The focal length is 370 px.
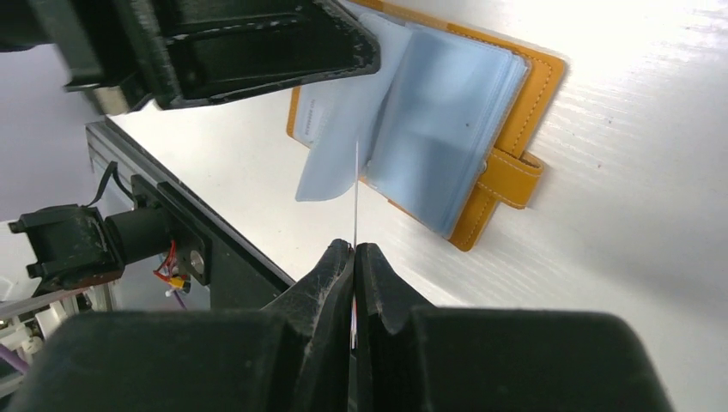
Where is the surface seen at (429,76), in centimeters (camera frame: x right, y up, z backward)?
(3.5, 6.5, -18.8)

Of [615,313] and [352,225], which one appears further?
[352,225]

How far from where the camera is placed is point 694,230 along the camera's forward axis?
143 millimetres

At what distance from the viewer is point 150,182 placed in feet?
1.615

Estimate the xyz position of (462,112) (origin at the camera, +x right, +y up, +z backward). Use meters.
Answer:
(0.049, 0.045, -0.181)

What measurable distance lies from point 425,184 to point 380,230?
5.7cm

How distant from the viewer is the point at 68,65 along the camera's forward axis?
0.115 metres

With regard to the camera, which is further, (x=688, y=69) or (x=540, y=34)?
(x=540, y=34)

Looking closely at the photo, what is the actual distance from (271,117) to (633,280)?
0.253 metres

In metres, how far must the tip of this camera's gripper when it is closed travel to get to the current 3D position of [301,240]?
0.165

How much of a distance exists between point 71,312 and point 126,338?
1559mm

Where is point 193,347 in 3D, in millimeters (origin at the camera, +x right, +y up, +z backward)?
(-14, -12, -32)

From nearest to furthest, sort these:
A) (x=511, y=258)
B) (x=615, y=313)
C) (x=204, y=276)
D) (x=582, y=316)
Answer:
(x=582, y=316) < (x=615, y=313) < (x=511, y=258) < (x=204, y=276)

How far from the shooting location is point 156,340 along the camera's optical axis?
3.2cm

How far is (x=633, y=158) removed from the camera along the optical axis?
15.0cm

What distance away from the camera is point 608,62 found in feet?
0.482

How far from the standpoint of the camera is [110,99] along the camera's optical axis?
0.119 m

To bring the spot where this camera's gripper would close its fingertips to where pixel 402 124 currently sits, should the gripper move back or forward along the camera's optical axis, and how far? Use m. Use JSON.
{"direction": "forward", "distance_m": 0.056}

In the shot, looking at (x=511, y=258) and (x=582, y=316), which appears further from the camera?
(x=511, y=258)

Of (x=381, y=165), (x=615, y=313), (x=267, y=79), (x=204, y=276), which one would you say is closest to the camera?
(x=267, y=79)

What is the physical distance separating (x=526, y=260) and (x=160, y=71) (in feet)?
0.602

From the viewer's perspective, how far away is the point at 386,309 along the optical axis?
7.9 cm

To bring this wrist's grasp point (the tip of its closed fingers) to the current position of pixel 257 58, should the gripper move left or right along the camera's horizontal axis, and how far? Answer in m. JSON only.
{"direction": "left", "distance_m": 0.038}

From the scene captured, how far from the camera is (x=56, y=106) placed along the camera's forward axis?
57.4 cm

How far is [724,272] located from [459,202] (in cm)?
10.5

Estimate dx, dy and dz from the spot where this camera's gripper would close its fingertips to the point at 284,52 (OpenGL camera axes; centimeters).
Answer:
(-2.8, 7.8, 0.4)

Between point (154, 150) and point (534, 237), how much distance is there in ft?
1.470
